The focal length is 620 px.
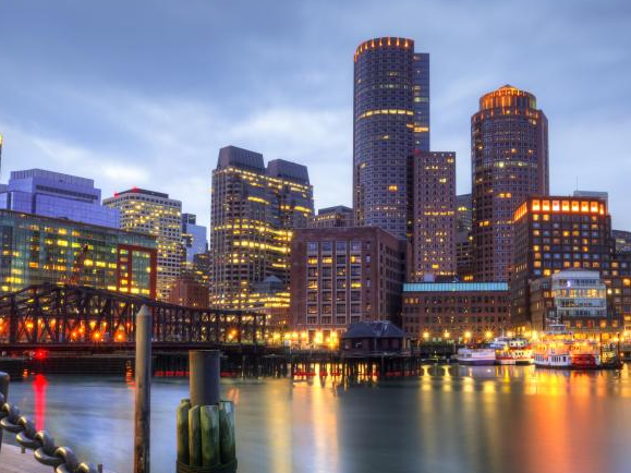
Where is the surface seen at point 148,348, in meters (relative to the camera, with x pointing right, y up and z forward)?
(-4.55, -3.18, 17.46)

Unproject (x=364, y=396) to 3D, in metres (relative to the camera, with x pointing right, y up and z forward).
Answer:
(5.30, -17.18, 64.02)

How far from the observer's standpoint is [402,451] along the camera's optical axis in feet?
97.8

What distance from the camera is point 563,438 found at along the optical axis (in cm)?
3208

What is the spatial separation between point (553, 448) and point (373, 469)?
33.6ft

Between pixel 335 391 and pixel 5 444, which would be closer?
pixel 5 444

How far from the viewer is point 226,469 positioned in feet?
38.3

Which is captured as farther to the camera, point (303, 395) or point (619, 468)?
point (303, 395)

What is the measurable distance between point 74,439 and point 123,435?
121 inches

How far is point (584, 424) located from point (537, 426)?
11.0ft

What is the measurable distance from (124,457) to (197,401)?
62.1 feet

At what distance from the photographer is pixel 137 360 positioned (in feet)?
56.3

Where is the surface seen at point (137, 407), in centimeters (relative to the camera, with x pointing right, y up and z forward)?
(-426, -421, 1519)

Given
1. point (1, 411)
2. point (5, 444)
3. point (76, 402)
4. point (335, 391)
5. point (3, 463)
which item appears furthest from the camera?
point (335, 391)

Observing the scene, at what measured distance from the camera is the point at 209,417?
11720mm

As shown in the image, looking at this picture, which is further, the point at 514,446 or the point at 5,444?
the point at 514,446

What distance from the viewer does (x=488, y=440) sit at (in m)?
32.2

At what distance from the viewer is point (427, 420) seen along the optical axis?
140ft

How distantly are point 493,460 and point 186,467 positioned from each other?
62.6ft

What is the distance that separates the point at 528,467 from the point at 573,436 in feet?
32.6

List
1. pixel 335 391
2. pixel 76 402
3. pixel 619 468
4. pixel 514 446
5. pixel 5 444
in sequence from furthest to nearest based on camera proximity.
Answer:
pixel 335 391 > pixel 76 402 > pixel 514 446 > pixel 619 468 > pixel 5 444

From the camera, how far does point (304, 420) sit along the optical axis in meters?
43.5

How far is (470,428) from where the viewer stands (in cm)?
3719
